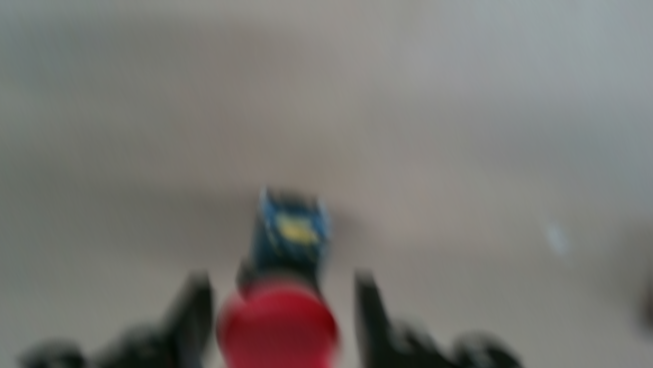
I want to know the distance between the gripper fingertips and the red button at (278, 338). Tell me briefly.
The gap between the jaw tips and the red button at (278, 338) is about 24 millimetres.
